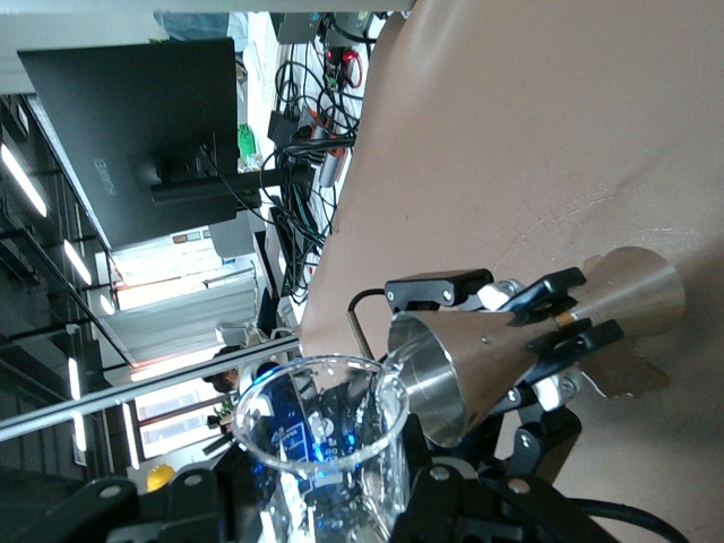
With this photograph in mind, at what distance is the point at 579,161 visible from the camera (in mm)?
333

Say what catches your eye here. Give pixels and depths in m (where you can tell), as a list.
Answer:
- small silvery goblet (532,335): 0.168 m
- tiny clear cup (326,438)

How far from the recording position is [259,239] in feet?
4.855

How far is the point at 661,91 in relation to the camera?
10.57 inches

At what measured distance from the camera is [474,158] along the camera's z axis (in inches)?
17.46

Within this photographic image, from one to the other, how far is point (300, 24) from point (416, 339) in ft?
1.731

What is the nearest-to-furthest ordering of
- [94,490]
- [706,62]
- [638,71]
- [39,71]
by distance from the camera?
[94,490] < [706,62] < [638,71] < [39,71]

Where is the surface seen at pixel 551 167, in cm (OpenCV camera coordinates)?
(15.4, -8.7, 35.9)

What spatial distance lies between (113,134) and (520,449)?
864mm

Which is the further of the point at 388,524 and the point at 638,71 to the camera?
the point at 638,71

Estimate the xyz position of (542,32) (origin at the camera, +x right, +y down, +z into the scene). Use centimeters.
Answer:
(13.7, -18.6, 33.5)

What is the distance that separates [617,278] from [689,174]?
0.443 ft

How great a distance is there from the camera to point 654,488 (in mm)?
339

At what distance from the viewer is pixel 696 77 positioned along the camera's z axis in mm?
250

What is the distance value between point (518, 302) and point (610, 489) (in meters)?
0.309

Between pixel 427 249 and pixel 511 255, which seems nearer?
pixel 511 255

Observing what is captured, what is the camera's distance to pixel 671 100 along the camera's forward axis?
264 millimetres

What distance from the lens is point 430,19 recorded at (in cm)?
44.8
